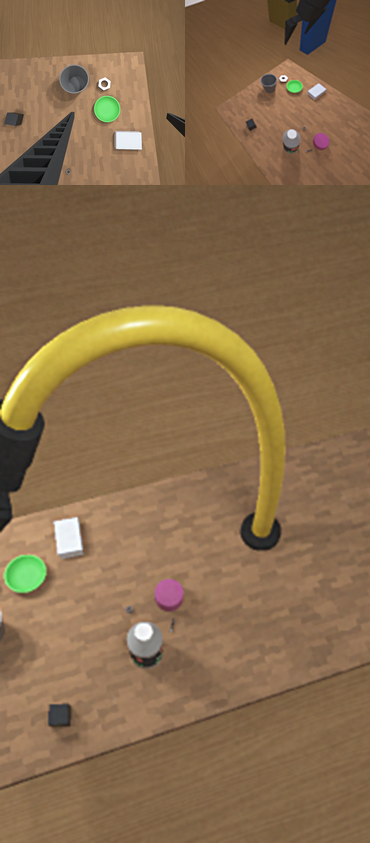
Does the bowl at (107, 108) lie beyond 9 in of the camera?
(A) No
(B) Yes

B

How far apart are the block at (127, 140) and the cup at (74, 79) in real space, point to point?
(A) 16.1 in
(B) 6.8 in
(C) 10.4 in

C

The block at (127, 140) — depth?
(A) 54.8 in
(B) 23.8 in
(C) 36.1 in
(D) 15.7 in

D

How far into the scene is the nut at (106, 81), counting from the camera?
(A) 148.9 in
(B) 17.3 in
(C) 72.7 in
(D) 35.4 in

B

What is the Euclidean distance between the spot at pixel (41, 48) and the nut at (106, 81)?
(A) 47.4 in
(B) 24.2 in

A

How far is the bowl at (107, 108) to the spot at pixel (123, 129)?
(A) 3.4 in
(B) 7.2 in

A

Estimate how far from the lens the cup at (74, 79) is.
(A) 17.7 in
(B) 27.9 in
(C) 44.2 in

A

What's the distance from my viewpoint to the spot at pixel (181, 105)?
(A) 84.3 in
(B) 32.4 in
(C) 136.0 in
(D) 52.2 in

D

